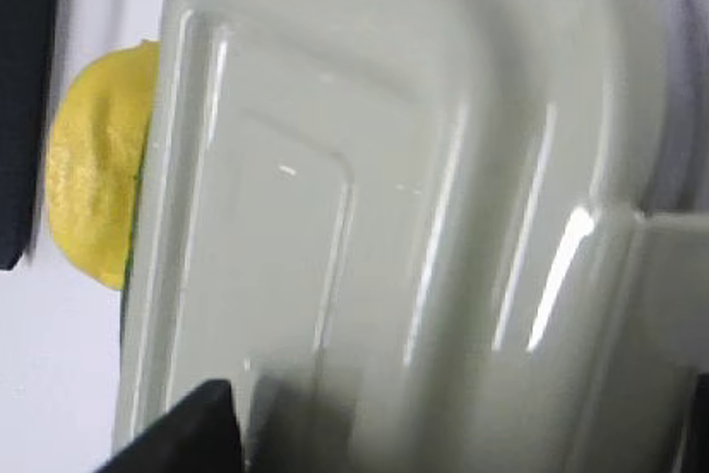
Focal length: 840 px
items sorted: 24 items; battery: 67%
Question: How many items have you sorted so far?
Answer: I've sorted 24 items so far.

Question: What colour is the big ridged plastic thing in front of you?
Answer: It's a pale greyish white, with a slight greenish tint.

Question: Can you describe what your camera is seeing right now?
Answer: A glossy, pale plastic object with raised ridges and rounded corners fills most of my view. A lemon pokes out from beside it on a white surface, and there are dark shapes at the edges of the picture.

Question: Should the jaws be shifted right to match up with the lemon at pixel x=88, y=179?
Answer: No

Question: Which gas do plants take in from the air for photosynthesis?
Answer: Carbon dioxide

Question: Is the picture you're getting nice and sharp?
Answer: No, it's rather soft and blurry, especially towards the right side.

